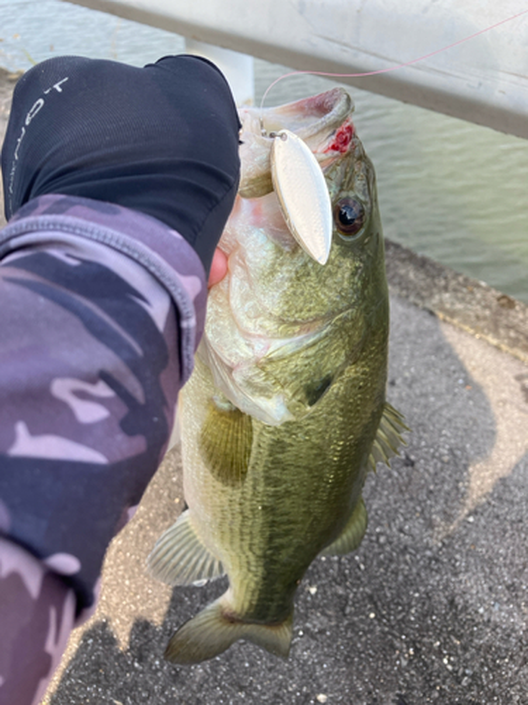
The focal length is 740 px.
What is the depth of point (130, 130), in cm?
26.8
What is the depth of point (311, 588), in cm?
52.7
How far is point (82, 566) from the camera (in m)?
0.224
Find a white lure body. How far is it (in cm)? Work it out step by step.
Position in the image: (302, 195)
Opposite edges: (282, 130), (323, 264)
Size in the image = sqrt((323 - 282)**2 + (264 - 130)**2) = 140 px
Physical size ~ 6.0 cm
Distance = focal length * physical size / size in the image = 740 * 6.0 / 140 = 31.7 cm
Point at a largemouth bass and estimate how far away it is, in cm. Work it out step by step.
Position in the image: (285, 394)
Opposite edges: (221, 652), (335, 89)
Size in the image = sqrt((335 - 221)**2 + (652 - 89)**2) = 574 px
Physical size ~ 30.8 cm
Distance = focal length * physical size / size in the image = 740 * 30.8 / 574 = 39.7 cm
